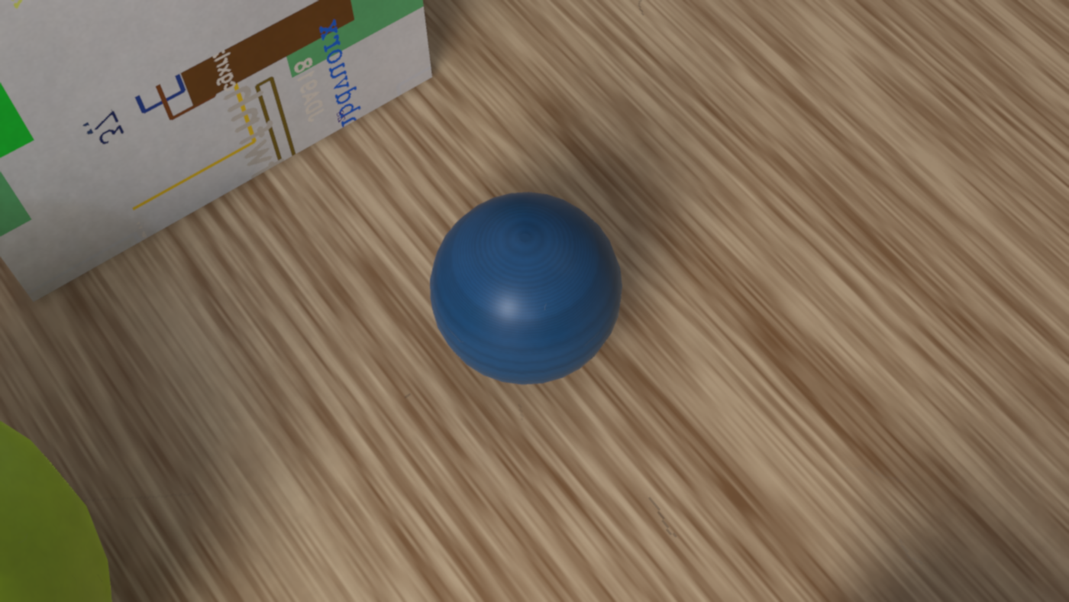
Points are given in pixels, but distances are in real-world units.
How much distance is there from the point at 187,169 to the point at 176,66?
0.088ft

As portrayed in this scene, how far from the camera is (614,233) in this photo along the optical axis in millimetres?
249

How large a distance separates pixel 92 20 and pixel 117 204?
0.147 ft

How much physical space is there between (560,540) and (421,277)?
58 millimetres

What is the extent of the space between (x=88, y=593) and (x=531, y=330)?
0.255 ft

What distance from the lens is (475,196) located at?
253 mm

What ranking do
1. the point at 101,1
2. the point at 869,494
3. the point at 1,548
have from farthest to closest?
the point at 869,494 → the point at 101,1 → the point at 1,548

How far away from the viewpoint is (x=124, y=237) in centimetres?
24.4

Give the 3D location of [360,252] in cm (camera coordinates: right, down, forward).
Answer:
(-3.4, -0.9, 24.7)

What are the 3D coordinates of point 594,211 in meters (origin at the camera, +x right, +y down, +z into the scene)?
(0.012, -0.018, 0.252)

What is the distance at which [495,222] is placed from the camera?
0.212m

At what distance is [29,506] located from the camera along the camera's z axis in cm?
17.1

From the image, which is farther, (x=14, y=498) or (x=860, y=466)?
(x=860, y=466)

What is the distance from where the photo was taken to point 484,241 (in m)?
0.211

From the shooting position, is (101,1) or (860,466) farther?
(860,466)

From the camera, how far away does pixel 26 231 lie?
226 millimetres

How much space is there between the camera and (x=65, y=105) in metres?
0.210

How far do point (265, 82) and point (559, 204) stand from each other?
6.2 centimetres

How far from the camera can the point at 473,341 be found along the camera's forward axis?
0.212 meters

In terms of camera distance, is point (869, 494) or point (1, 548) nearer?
point (1, 548)

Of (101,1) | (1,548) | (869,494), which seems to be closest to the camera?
(1,548)

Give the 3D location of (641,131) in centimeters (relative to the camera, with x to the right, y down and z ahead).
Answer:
(2.2, -3.4, 26.1)
